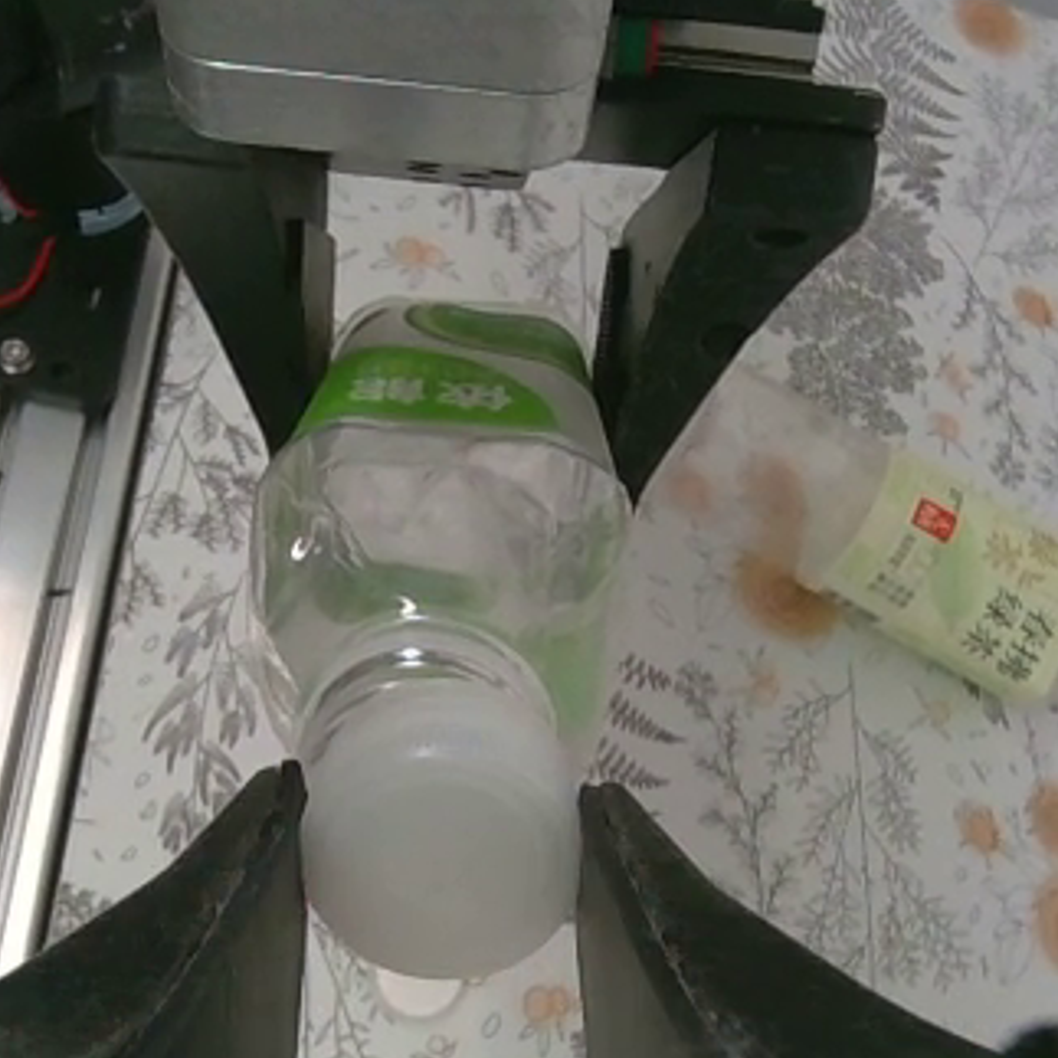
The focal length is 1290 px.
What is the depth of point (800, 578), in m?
0.502
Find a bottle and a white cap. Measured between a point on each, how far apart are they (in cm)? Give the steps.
Bottle: at (443, 509), depth ~ 18.2 cm
White cap: at (443, 794), depth ~ 14.0 cm
Offset across the image ~ 3.5 cm
Depth offset = 18.2 - 14.0 = 4.2 cm
Total distance = sqrt(offset across the image**2 + depth offset**2) = sqrt(3.5**2 + 4.2**2) = 5.5 cm
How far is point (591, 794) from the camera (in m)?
0.140
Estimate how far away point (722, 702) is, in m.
0.492
